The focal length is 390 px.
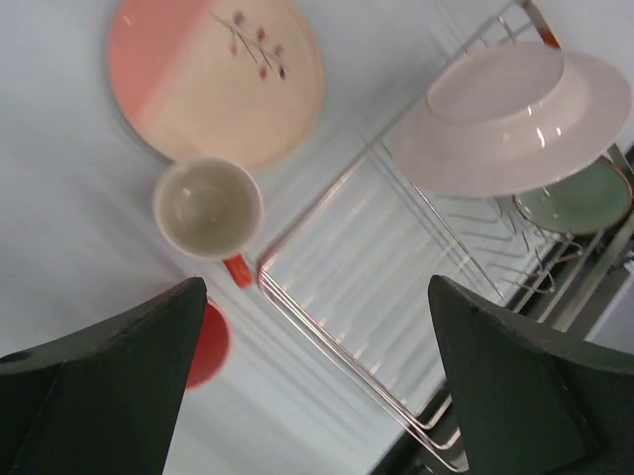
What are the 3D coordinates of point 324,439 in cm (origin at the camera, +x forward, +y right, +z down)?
(45.7, 0.5, 23.7)

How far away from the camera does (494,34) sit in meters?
0.51

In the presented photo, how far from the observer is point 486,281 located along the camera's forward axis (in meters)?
0.53

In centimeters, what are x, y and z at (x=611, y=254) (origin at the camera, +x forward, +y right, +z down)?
(58.8, 44.7, 2.2)

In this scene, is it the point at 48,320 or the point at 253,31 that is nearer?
the point at 48,320

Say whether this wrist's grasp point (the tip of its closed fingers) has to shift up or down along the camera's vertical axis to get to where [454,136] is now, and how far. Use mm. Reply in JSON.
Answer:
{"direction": "up", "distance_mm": 107}

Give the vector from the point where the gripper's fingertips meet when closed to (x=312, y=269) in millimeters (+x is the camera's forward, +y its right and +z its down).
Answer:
(290, -7, 15)

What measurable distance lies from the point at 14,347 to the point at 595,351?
433 mm

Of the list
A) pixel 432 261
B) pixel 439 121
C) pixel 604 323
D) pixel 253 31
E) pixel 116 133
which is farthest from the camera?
pixel 604 323

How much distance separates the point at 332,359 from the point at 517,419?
1.266ft

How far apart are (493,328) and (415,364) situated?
434mm

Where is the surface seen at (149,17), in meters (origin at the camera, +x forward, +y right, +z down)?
(0.363, -0.163, -0.212)

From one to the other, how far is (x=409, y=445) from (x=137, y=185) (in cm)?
45.4

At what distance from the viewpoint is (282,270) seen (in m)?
0.43

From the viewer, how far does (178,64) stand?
37.6 cm

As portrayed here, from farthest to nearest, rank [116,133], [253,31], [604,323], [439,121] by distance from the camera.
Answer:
[604,323]
[253,31]
[116,133]
[439,121]

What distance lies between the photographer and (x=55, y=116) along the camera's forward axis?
13.64 inches

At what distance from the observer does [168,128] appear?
0.38 m

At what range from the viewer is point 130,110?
36.1 cm

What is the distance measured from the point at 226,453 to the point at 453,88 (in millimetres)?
436

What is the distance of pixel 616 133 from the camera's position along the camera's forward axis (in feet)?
0.95

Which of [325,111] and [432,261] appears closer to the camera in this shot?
[325,111]

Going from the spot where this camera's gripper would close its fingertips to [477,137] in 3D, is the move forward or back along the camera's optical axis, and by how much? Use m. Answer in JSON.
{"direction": "forward", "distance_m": 0.168}

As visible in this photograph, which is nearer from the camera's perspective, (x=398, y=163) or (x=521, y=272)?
(x=398, y=163)

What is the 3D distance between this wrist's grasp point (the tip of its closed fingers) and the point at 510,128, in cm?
24.3

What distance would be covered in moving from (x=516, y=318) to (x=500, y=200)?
47.5 cm

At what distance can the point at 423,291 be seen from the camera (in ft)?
1.62
